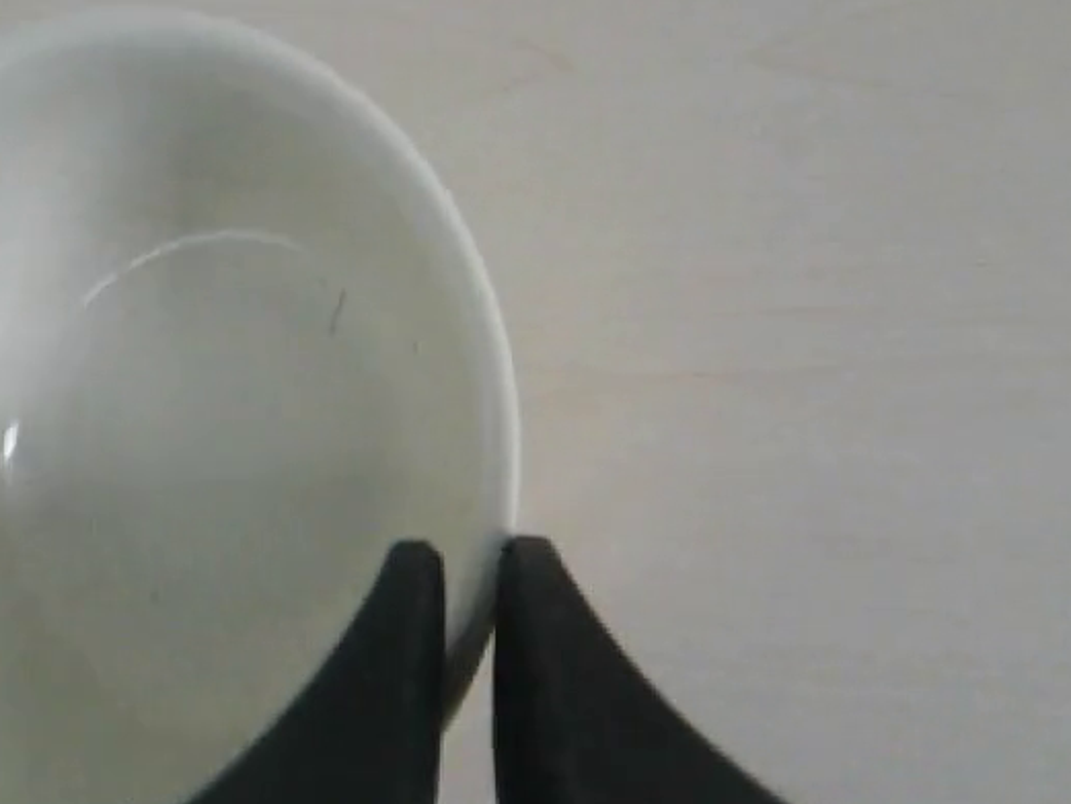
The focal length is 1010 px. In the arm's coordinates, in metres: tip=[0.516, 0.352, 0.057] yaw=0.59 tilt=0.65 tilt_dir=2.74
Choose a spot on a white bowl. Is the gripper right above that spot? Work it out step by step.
White bowl: at (171, 449)
Spot straight below the gripper: (586, 592)
Offset right in the image ≈ -0.069 m
Offset up in the image ≈ 0.022 m
Image right, in the arm's axes = (cos(yaw), sin(yaw)) = (cos(0.59), sin(0.59)) = (0.831, 0.556)
Image up, in the arm's axes = (-sin(yaw), cos(yaw)) = (-0.556, 0.831)
Move = offset right * image right + offset up * image up = -0.069 * (0.831, 0.556) + 0.022 * (-0.556, 0.831) = (-0.070, -0.020) m
Goal = tip + move = (0.516, 0.352) + (-0.070, -0.020) = (0.446, 0.332) m
Distance to move = sqrt((-0.070)^2 + (-0.020)^2) = 0.073 m
Lined up (within 0.02 m)? 0.073 >= 0.02, so no
